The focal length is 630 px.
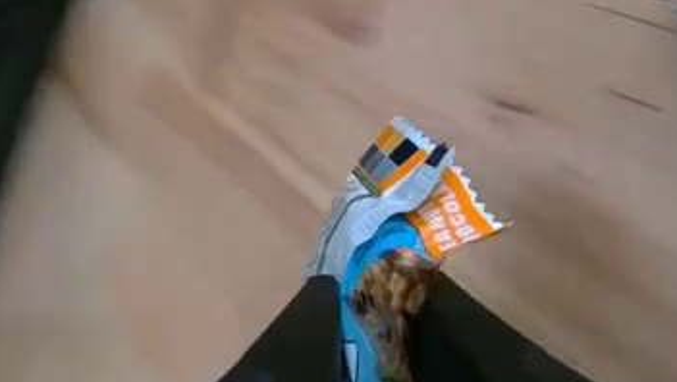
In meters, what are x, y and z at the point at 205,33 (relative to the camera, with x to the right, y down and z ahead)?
(-0.049, -0.058, 0.229)

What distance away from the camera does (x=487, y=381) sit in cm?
6.7

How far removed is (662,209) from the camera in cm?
12.8

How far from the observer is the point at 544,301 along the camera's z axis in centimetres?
13.9

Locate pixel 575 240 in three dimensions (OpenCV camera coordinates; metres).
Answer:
(0.051, 0.011, 0.137)

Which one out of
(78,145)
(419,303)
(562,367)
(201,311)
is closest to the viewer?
(562,367)

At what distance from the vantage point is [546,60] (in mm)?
146

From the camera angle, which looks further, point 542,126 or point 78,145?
point 78,145

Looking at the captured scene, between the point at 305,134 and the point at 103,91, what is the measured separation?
12.8 centimetres

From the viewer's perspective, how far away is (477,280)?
5.85 inches

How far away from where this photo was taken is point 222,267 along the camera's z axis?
0.206m

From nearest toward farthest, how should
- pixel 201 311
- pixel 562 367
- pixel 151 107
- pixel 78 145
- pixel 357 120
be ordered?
pixel 562 367, pixel 357 120, pixel 201 311, pixel 151 107, pixel 78 145

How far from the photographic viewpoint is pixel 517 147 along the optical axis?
14.7 centimetres

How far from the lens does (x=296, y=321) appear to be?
0.275ft

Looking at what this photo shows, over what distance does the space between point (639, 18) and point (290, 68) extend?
0.333ft

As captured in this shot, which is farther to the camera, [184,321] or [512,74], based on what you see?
[184,321]

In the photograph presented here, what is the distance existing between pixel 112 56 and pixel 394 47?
6.00 inches

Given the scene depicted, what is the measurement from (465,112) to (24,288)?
0.241m

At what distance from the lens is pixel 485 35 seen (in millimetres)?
156

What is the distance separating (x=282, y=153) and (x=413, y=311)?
0.364 feet

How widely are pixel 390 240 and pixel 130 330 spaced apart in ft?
0.544

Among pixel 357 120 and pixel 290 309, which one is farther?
pixel 357 120

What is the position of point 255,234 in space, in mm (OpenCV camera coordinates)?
(-26, 14, 198)
